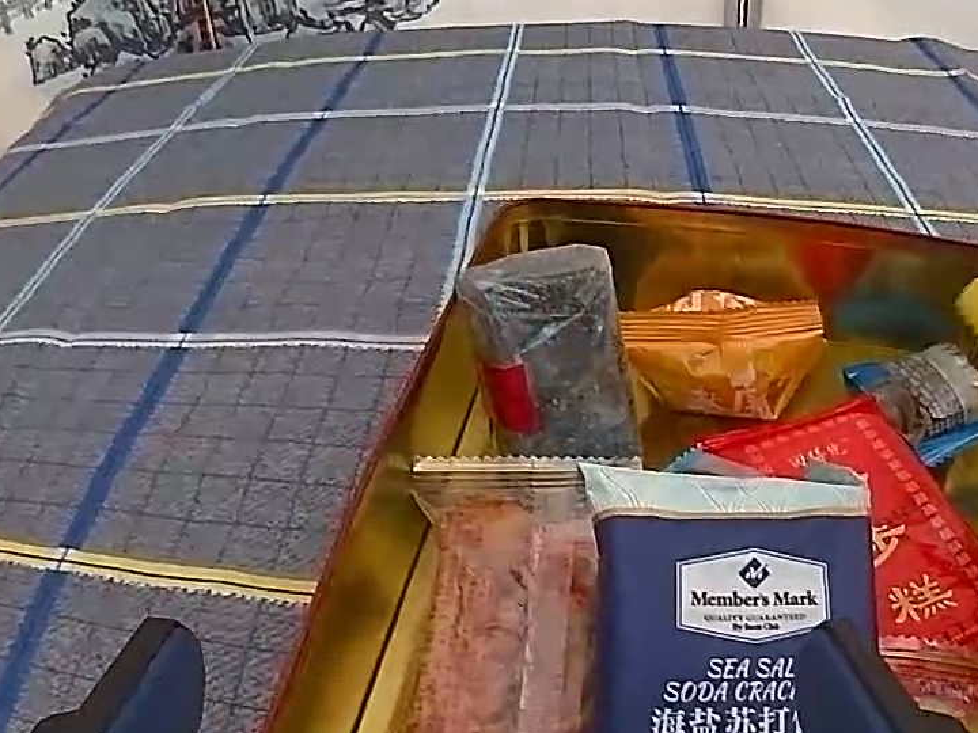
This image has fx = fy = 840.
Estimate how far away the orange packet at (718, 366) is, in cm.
25.1
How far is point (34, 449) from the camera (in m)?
0.265
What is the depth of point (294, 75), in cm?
53.8
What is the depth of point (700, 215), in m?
0.257
